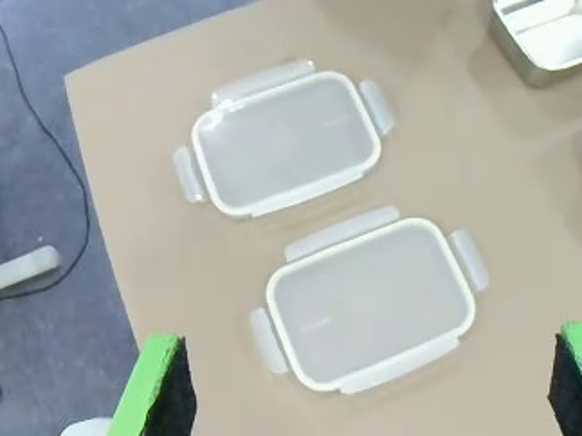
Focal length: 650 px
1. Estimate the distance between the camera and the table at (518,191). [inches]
26.0 inches
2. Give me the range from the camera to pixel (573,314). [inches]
24.1 inches
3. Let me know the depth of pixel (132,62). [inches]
29.4 inches
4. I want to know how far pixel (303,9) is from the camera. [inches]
29.7 inches
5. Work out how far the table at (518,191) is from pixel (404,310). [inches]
7.0 inches
